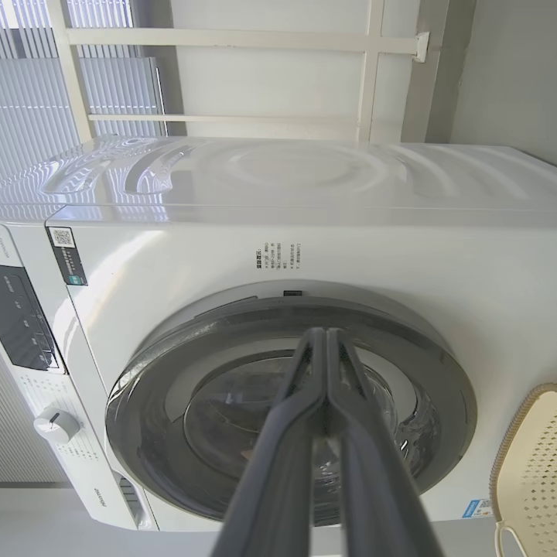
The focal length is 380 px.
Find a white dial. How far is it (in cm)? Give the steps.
Position in the image: (53, 425)
Edge pixels: (43, 411), (70, 439)
Size in pixels = sqrt((70 - 43)^2 + (439 - 411)^2) = 39 px
Physical size: about 5.0 cm
Depth = focal length * physical size / size in pixels = 380 * 5.0 / 39 = 48.7 cm
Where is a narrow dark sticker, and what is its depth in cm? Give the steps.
Position in the image: (69, 254)
Edge pixels: (58, 227), (76, 285)
Size in pixels = sqrt((76 - 58)^2 + (285 - 227)^2) = 61 px
Physical size: about 6.1 cm
Depth = focal length * physical size / size in pixels = 380 * 6.1 / 61 = 38.0 cm
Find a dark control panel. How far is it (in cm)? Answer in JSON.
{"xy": [9, 314], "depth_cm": 40.4}
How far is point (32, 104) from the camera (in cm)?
105.7
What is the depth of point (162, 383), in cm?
40.9
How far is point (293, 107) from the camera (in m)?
1.05
